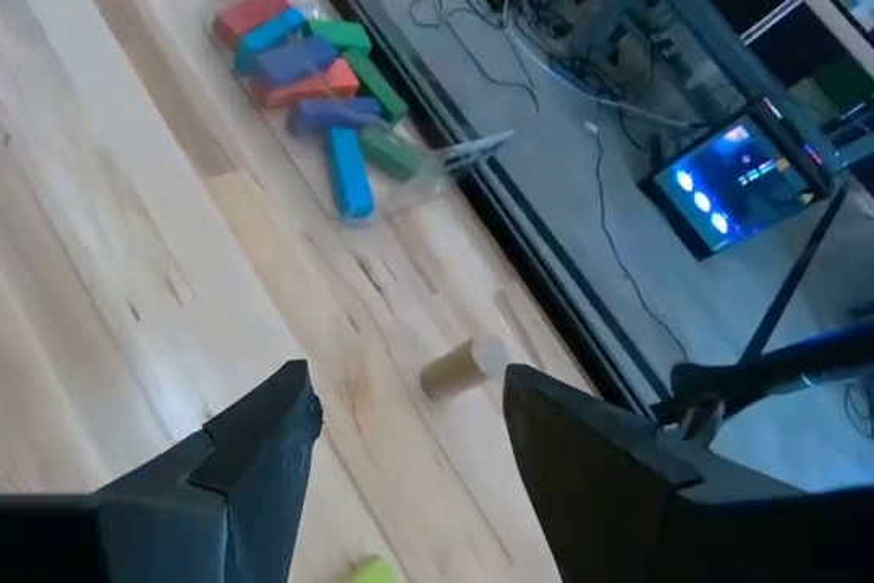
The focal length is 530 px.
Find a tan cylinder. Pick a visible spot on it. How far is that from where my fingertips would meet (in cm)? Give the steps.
Where the fingertips would meet: pixel (419, 381), depth ≈ 10.9 cm
Tan cylinder: pixel (475, 363), depth ≈ 33.3 cm
Ahead = object depth - fingertip depth = 33.3 - 10.9 = 22.4 cm
Right of the fingertips ≈ 5.7 cm
Down from the fingertips ≈ 2.7 cm
Total distance = √(ahead² + right² + down²) = √(22.4² + 5.7² + 2.7²) = 23.3 cm
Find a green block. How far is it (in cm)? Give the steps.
Pixel: (377, 88)
Edge pixels: (346, 51), (400, 118)
Apparent size = √((400 - 346)² + (118 - 51)²) = 86 px
Actual size ≈ 7.8 cm
Depth = focal length · actual size / apparent size = 530 · 7.8 / 86 = 48.1 cm
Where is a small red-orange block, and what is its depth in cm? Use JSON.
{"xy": [334, 83], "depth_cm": 43.8}
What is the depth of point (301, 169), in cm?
41.3
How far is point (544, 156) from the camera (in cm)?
243.1
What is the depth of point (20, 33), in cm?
34.8
